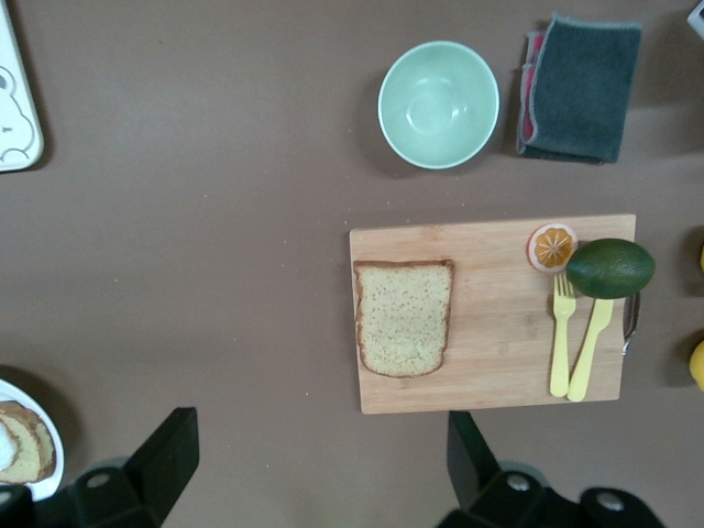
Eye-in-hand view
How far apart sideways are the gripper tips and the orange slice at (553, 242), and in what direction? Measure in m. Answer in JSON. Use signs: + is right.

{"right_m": 0.243}

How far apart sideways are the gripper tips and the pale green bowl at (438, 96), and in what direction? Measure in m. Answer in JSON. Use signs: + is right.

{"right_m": 0.103}

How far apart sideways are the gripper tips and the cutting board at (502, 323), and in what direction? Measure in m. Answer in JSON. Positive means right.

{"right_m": 0.193}

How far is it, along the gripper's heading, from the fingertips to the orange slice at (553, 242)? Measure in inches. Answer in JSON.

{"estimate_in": 13.0}

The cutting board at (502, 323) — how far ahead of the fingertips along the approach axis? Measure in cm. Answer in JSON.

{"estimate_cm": 34.7}

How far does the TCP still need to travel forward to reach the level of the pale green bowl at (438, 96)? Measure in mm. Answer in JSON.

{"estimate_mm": 314}

